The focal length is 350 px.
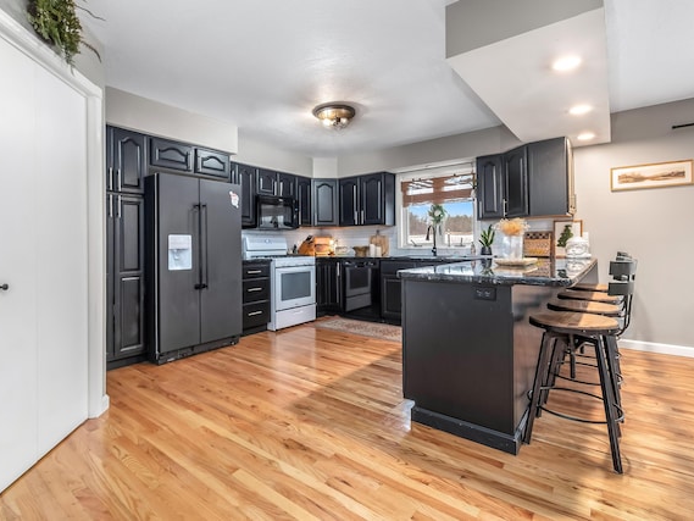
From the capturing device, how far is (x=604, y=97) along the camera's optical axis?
272 centimetres

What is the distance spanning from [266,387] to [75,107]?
220 cm

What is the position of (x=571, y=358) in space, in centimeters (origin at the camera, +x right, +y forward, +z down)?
(167, 269, 73)

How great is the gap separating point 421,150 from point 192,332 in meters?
3.70

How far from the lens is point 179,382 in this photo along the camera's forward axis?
2760 millimetres

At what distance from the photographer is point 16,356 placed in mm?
1589

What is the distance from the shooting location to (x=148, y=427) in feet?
6.70

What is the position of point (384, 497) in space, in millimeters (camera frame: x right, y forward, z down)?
(157, 1492, 998)

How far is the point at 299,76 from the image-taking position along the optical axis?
2938 mm

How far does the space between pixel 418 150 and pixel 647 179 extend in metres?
2.49

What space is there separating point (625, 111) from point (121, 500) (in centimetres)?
514

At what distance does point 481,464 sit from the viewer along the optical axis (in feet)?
5.69

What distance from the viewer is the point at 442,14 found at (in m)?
2.17

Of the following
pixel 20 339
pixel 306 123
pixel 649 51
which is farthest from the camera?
pixel 306 123

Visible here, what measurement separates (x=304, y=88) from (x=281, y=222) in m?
2.10

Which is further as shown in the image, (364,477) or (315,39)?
(315,39)

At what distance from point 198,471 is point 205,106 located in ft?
10.7

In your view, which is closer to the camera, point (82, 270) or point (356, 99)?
point (82, 270)

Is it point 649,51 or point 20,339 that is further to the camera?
point 649,51

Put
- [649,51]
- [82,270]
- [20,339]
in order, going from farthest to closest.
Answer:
[649,51], [82,270], [20,339]

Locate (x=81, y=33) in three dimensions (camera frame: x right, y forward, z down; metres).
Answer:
(-1.62, 2.08, -1.38)

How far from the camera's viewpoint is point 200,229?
351 cm

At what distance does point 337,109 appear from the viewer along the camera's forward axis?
11.6 feet
